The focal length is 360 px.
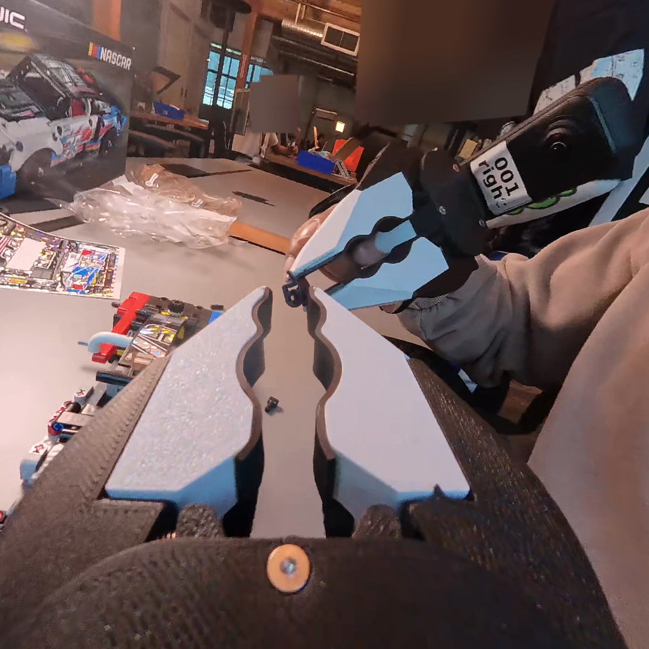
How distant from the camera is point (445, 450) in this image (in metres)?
0.074

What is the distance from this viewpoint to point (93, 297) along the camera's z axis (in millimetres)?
362

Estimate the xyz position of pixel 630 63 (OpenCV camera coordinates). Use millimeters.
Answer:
(444, -384, 573)

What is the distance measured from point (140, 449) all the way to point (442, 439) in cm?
6.1

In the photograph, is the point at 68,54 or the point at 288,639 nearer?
the point at 288,639

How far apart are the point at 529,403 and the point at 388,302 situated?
1.334ft

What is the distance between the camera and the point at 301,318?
0.488 metres

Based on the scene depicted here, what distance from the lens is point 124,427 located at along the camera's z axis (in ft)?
0.235

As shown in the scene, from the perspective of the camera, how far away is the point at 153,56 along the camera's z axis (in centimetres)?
478.4

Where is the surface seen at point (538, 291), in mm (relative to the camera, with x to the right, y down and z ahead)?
(217, -33, 392)

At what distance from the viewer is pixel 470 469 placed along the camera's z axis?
71 millimetres

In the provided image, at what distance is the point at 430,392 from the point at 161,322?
0.708 feet

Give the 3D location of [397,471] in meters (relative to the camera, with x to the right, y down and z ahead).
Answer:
(0.013, 0.028, 0.069)

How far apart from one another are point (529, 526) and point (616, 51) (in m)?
0.769

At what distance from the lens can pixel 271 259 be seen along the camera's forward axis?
0.671 m

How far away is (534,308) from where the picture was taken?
1.281 ft

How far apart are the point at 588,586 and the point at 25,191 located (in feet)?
2.203

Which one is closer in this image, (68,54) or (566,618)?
(566,618)

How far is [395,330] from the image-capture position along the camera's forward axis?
548 millimetres

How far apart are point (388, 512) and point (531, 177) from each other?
223mm
